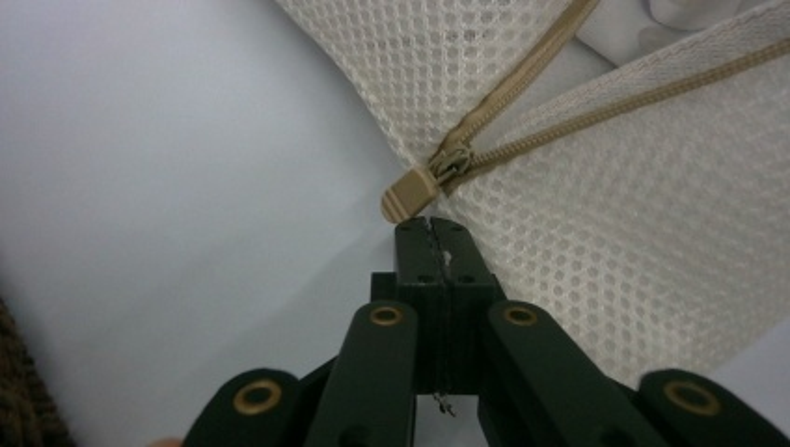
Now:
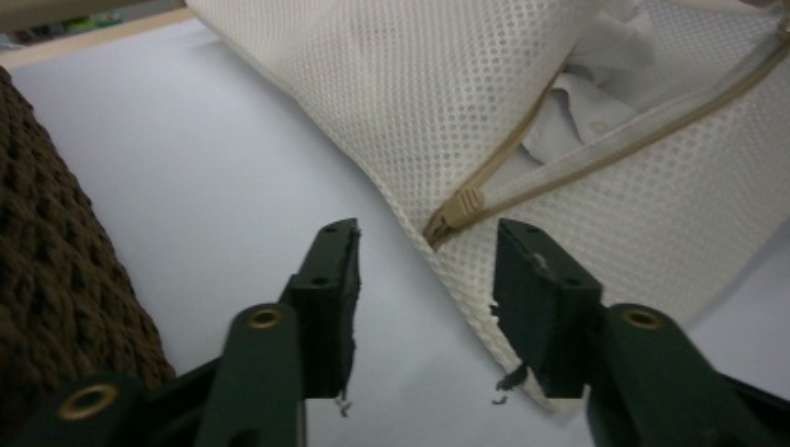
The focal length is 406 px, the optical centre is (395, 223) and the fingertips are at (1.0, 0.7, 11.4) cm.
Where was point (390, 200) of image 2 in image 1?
[375, 109]
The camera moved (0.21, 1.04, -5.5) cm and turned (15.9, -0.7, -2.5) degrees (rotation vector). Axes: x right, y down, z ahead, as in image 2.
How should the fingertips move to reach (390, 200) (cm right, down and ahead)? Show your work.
Same point in image 1: (375, 109)
Lens distortion: small
Corrected for the turn = (375, 109) rotated by (-15.9, 0.7, 2.5) degrees = (383, 224)
Disparity in y = 224 − 200 = 24 px
Pixels from centre = 224 − 223 = 1 px
Depth = (focal length × move down − pixels from centre × move ahead) ÷ disparity = (406 × 1.04 − 1 × (-5.5)) ÷ 24 = (422.24 − (-5.5)) ÷ 24 = 427.74 ÷ 24 = 17.8 cm
Right of the camera = (x − centre x) × depth ÷ focal length = (390 − 395) × 17.8 ÷ 406 = -0.2 cm
Down from the camera = (y − centre y) × depth ÷ focal length = (200 − 223) × 17.8 ÷ 406 = -1.0 cm
From the fingertips = (right, down, depth) − fingertips = (-0.2, -1.0, 17.8) − (1.0, 0.7, 11.4) = (-1.2, -1.7, 6.4) cm
If I closed now, would that point be between the fingertips? no
